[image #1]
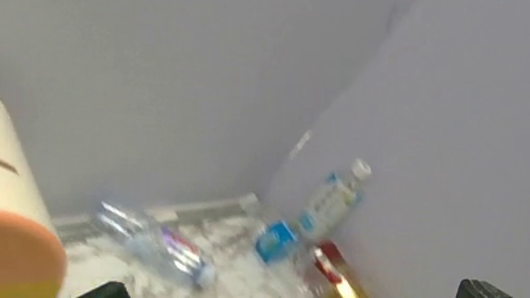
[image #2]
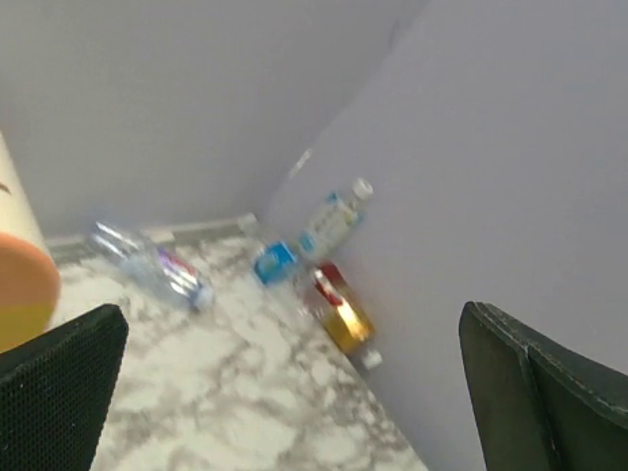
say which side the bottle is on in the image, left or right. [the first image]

Left

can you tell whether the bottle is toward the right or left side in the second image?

Left

